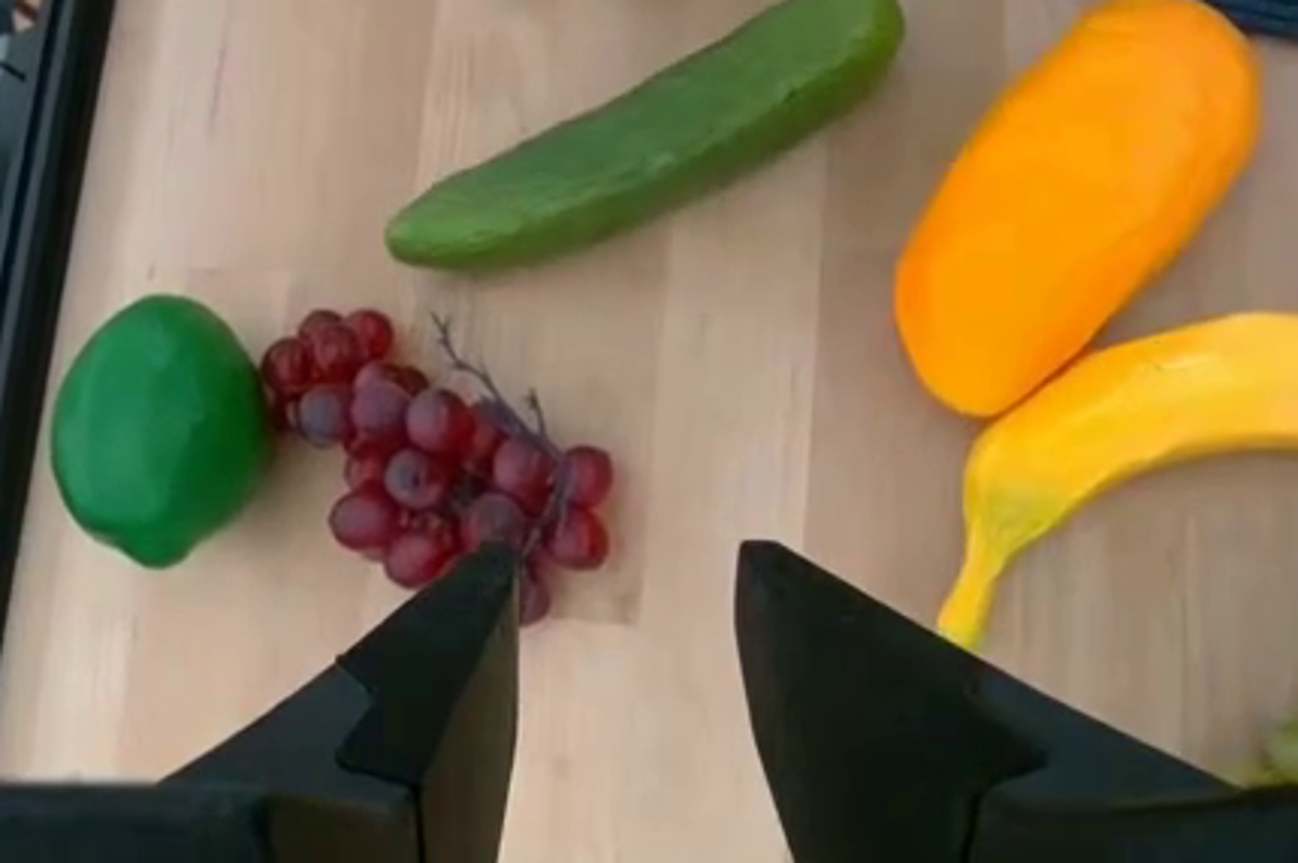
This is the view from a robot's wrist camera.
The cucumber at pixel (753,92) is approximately 0.035 m in width.
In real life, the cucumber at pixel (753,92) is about 0.154 m long.
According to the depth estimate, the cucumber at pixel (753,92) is 0.274 m from the camera.
